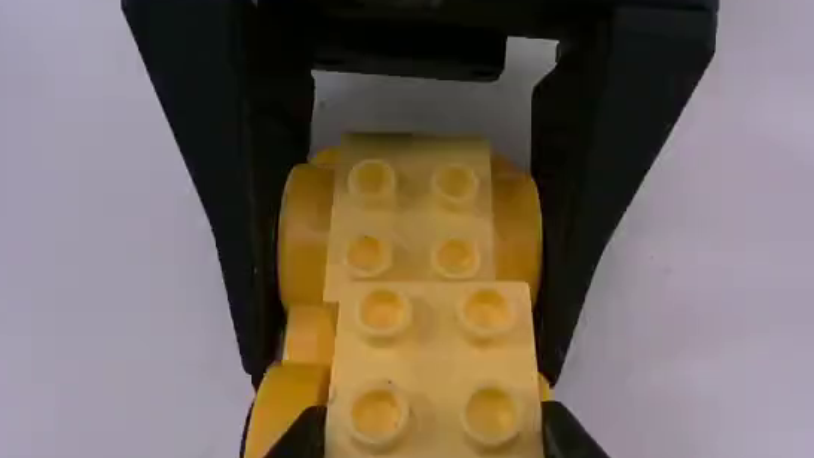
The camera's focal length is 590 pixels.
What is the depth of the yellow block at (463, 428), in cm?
8.7
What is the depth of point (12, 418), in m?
0.13
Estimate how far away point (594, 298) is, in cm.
15.2
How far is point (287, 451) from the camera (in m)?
0.07
